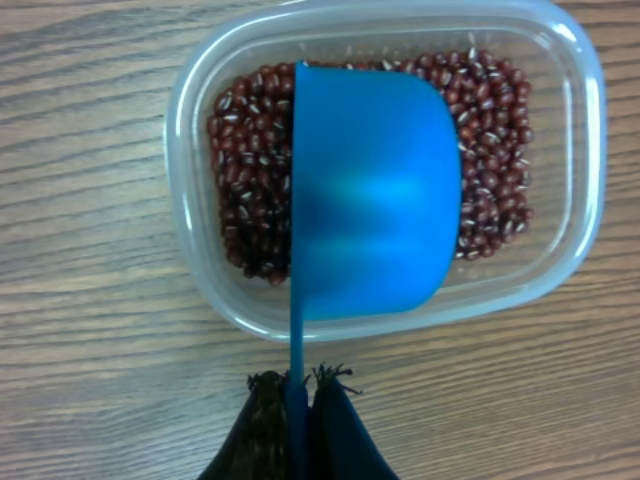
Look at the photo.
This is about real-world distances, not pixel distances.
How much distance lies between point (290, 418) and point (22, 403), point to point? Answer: 21.0 cm.
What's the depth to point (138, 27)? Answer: 19.4 cm.
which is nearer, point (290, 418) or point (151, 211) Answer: Point (290, 418).
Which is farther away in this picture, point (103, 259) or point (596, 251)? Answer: Point (596, 251).
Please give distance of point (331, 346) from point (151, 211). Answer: 11.9 cm.
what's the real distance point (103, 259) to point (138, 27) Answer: 11.0 cm.
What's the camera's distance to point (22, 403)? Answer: 21.3 cm.
